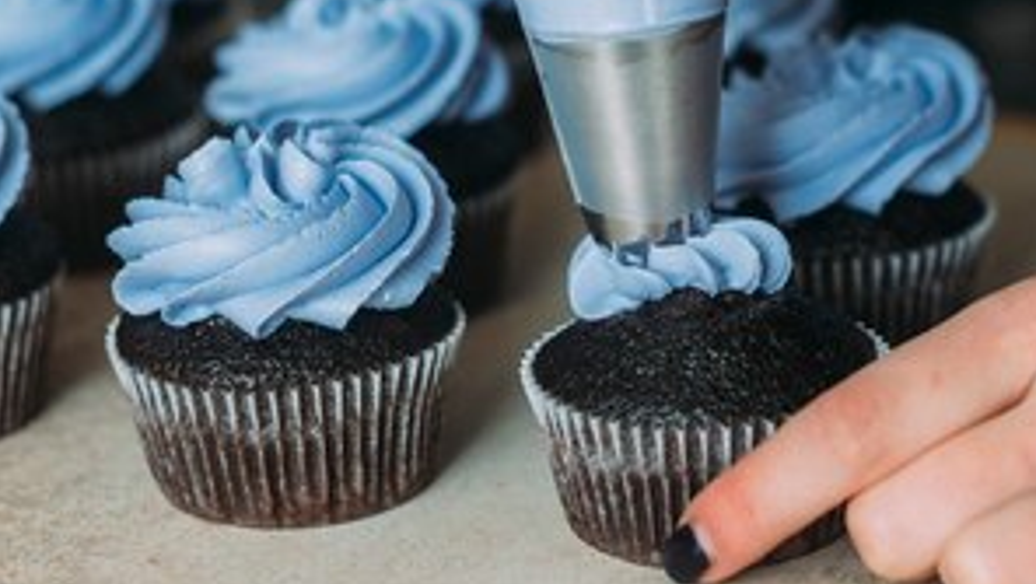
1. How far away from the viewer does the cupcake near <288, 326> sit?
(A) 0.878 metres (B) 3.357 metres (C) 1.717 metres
A
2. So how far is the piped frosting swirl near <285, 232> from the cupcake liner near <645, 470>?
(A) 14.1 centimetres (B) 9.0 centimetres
B
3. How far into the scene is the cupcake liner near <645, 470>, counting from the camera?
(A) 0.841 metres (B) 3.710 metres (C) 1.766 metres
A
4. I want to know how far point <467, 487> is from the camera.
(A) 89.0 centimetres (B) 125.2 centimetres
A
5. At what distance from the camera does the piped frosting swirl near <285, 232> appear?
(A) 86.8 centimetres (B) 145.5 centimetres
A
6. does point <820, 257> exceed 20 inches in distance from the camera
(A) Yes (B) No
A
